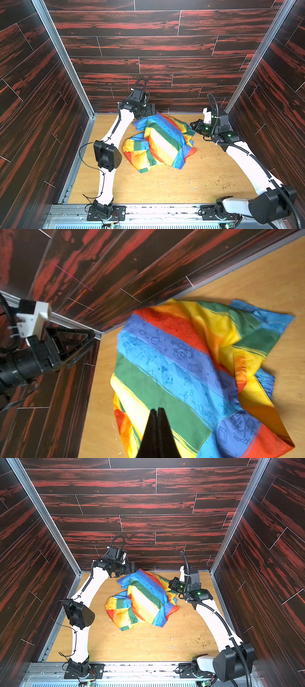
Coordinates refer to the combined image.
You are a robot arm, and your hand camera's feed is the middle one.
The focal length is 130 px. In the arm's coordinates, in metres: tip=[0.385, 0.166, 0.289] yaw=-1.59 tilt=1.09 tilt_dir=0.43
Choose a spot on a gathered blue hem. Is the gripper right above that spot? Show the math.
Gathered blue hem: at (265, 382)
Spot straight below the gripper: (223, 411)
Error right in the image ≈ 0.072 m
Error up in the image ≈ 0.049 m
Image right, in the arm's axes = (cos(yaw), sin(yaw)) = (cos(-1.59), sin(-1.59)) = (-0.019, -1.000)
Image up, in the arm's axes = (-sin(yaw), cos(yaw)) = (1.000, -0.019)
Move = error right × image right + error up × image up = 0.072 × (-0.019, -1.000) + 0.049 × (1.000, -0.019) = (0.048, -0.073) m
New position = tip + move = (0.385, 0.166) + (0.048, -0.073) = (0.433, 0.093) m
Distance to move = √(0.048² + (-0.073)²) = 0.087 m
Lined up (within 0.02 m)? 0.087 ≥ 0.02, so no
